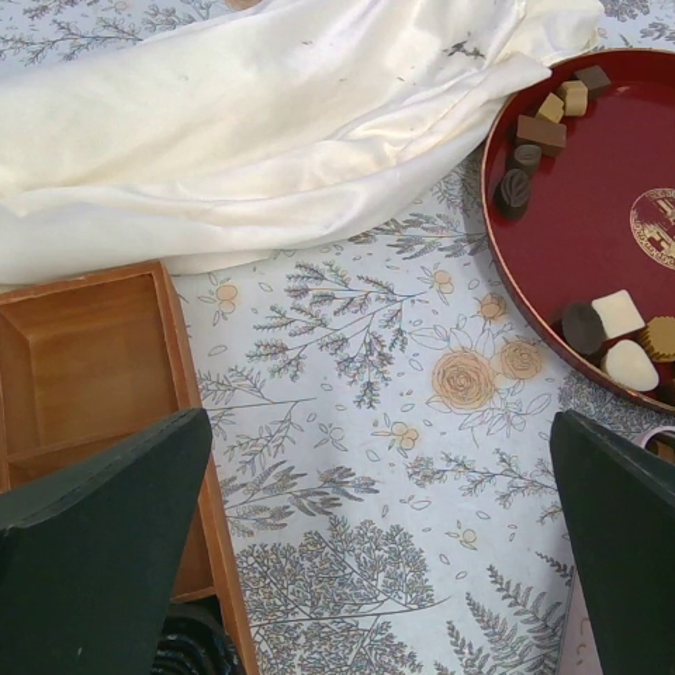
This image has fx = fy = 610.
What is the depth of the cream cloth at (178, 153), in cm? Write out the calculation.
Real size ≈ 14.1 cm
Opposite edges: (144, 42), (214, 268)
Size in pixels = √((214 - 144)² + (268 - 42)²) = 237 px
Distance from the camera = focal length · real size / size in pixels = 610 · 14.1 / 237 = 36.3 cm
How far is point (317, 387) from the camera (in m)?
0.361
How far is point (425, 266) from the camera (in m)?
0.401
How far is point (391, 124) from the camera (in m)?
0.394
